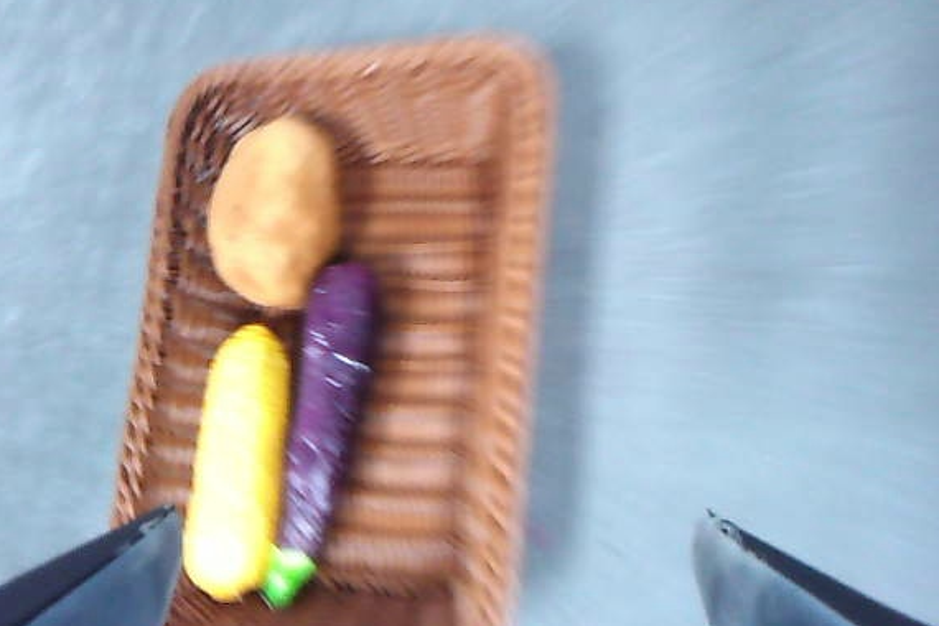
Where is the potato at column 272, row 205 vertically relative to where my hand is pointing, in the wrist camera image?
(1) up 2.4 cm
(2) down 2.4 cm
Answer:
1
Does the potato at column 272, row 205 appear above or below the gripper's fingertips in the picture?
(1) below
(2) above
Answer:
2
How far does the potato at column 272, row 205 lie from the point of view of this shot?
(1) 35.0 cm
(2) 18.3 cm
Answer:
1
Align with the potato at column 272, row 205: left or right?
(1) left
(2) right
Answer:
1
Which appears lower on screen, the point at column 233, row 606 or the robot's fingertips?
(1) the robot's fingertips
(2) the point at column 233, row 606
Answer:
2
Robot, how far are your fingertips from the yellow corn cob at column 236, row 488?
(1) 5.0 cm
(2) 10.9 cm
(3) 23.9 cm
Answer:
3
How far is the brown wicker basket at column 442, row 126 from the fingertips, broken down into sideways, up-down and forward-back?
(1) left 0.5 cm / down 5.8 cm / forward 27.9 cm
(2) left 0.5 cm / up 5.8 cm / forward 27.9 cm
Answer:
2
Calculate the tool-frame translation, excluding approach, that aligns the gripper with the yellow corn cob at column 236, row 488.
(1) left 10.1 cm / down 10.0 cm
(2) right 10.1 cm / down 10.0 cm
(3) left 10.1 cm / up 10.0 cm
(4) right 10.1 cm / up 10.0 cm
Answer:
1
